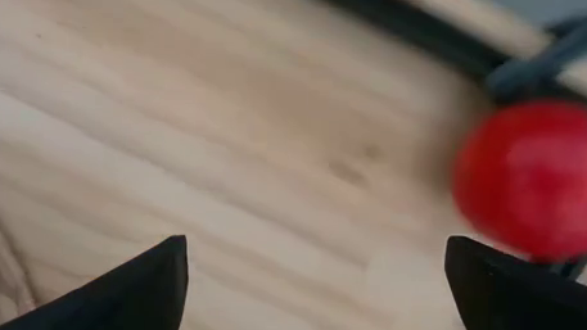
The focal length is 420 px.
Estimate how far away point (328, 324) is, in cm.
28.1
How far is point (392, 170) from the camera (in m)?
0.27
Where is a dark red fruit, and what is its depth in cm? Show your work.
Pixel: (549, 175)
Edges: (511, 246), (583, 107)
Size in the image = √((583 - 511)² + (246 - 107)²) = 157 px
Real size ≈ 7.4 cm
Distance = focal length × real size / size in the image = 420 × 7.4 / 157 = 19.8 cm
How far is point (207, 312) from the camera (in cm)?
28.1
